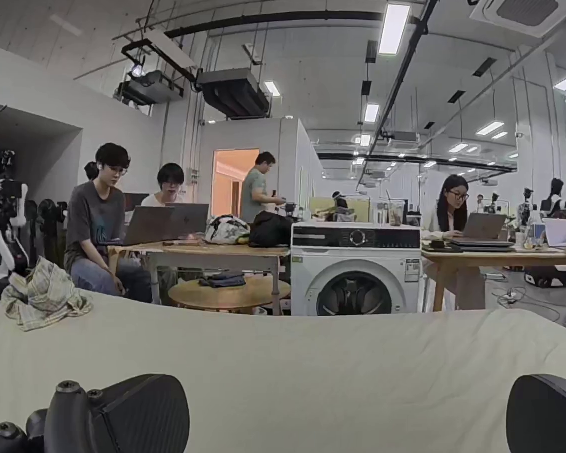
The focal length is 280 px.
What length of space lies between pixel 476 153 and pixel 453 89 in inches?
79.53

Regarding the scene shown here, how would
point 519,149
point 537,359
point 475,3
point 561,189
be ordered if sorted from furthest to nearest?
point 519,149
point 561,189
point 475,3
point 537,359

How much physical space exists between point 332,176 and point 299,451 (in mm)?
7770

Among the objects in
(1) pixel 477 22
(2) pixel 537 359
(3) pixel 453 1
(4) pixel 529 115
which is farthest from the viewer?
(4) pixel 529 115

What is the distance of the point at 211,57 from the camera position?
18.719 feet

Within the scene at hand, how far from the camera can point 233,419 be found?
372 millimetres

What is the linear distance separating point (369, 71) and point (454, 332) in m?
7.64

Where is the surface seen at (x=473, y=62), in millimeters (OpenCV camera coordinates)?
(4538, -4322, 5321)

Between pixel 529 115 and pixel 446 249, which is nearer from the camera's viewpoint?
pixel 446 249

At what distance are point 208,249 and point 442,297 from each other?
1.11 metres

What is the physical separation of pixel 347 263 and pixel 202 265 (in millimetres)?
760

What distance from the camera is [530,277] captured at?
283.0 centimetres

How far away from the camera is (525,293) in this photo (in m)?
2.51

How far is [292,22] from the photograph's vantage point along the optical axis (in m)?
5.15

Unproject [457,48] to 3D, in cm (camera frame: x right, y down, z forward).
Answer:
(382.6, -433.1, 500.0)

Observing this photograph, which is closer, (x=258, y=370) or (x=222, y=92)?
(x=258, y=370)

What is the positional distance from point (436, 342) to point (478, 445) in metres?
0.37

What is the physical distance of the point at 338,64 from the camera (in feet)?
22.11

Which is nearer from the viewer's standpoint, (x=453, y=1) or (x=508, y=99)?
(x=453, y=1)

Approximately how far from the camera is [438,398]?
14.53 inches

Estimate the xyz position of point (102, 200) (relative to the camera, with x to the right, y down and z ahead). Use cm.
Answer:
(-117.5, -17.5, 163.9)

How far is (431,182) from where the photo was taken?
23.061ft

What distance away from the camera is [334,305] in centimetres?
125.3
